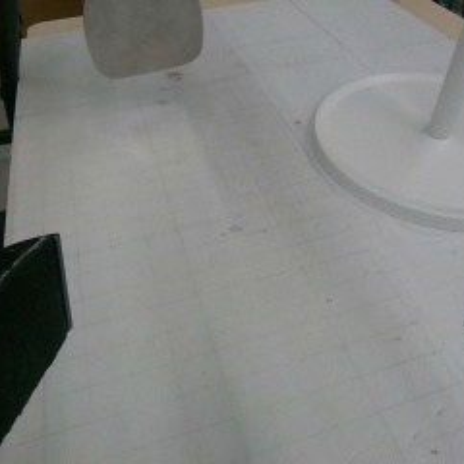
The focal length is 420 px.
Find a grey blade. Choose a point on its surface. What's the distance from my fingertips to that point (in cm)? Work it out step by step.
Where the fingertips would meet: pixel (255, 255), depth ≈ 11.2 cm
Grey blade: pixel (144, 33), depth ≈ 32.7 cm
Forward = object depth − fingertip depth = 32.7 − 11.2 = 21.5 cm
Right of the fingertips ≈ -7.0 cm
Down from the fingertips ≈ -16.0 cm
Total distance = √(forward² + right² + down²) = √(21.5² + (-7.0)² + (-16.0)²) = 27.7 cm
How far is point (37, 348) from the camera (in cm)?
8.2
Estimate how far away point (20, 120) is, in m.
0.410
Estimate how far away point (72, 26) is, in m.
0.575
